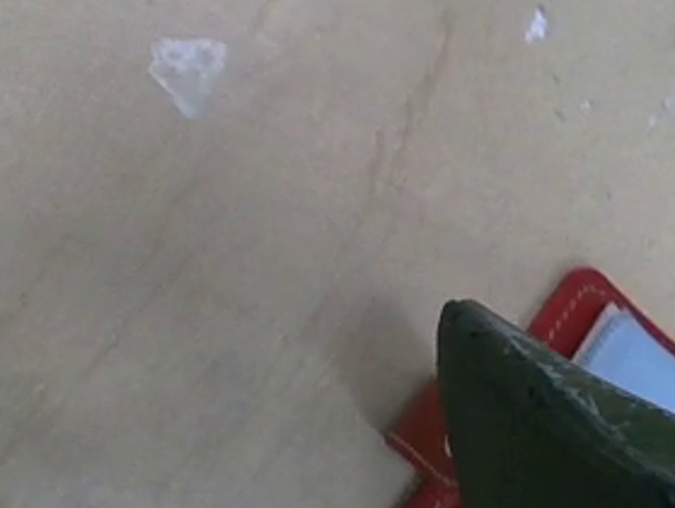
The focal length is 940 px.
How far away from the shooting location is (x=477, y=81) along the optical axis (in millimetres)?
218

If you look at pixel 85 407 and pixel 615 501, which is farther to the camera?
pixel 85 407

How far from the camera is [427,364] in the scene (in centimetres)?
22.2

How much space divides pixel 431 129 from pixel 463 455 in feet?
0.31

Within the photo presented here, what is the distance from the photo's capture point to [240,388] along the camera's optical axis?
0.20 meters

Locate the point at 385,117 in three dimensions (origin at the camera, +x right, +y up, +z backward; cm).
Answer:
(1.0, 3.1, -21.0)

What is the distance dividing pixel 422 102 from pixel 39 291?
0.306ft

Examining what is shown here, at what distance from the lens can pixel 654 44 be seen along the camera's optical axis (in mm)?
237

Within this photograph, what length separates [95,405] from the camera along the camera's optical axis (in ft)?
0.63

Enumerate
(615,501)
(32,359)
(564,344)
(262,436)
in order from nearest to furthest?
(615,501) → (32,359) → (262,436) → (564,344)

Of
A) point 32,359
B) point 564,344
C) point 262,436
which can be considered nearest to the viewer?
point 32,359

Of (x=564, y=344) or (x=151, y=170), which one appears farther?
(x=564, y=344)

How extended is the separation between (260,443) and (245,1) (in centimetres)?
9.5

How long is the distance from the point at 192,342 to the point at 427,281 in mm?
56

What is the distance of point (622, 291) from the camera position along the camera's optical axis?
0.792 ft

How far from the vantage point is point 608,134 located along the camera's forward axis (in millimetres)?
234

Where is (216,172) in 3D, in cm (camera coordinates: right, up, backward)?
(-2.6, 1.7, -19.7)

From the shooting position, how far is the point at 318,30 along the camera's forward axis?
20.2cm

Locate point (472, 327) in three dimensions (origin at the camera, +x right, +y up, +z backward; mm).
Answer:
(18, -10, -135)

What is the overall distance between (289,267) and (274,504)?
0.05m

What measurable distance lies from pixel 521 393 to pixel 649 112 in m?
0.15

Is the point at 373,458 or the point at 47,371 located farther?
the point at 373,458

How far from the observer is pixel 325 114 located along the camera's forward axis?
20.5cm
